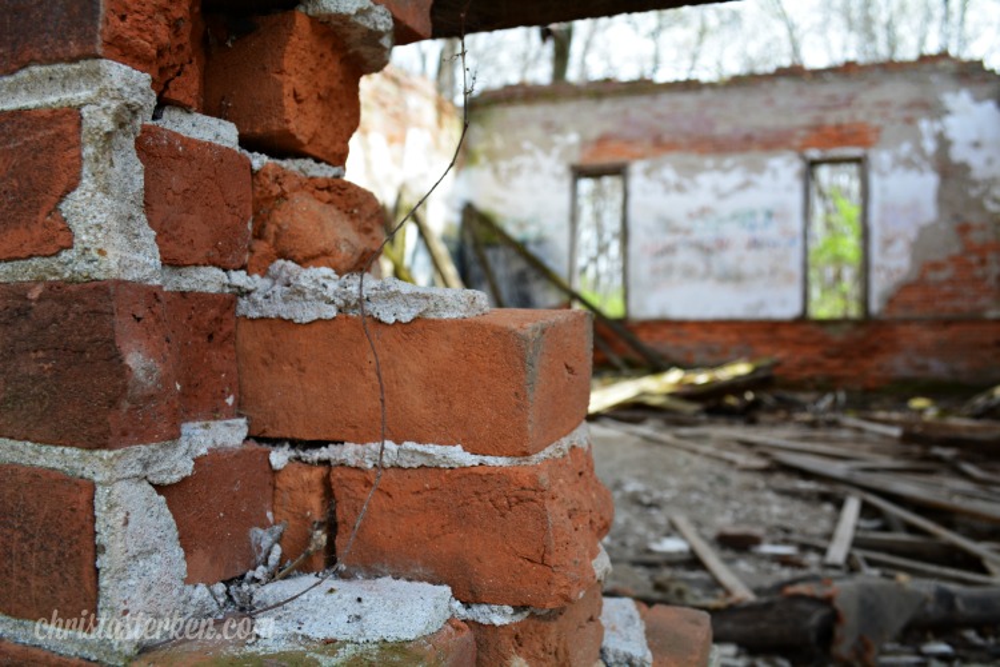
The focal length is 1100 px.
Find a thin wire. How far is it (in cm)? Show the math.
Position in the image: (366, 324)
Edges: (307, 591), (467, 4)
Size in the image = sqrt((467 - 307)^2 + (591 - 4)^2) = 608 px
True size: about 35.8 cm
Distance from the camera = focal length * true size / size in the image = 1100 * 35.8 / 608 = 64.8 cm
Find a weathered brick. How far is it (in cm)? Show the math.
Position in the image: (420, 379)
Edges: (242, 379), (588, 379)
Size in the image = 588 - 242 = 346 px
True size: about 19.5 cm
Distance from the camera = focal length * true size / size in the image = 1100 * 19.5 / 346 = 62.0 cm
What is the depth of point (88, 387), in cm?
57.0
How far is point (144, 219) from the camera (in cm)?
58.6
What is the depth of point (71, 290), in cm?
56.9
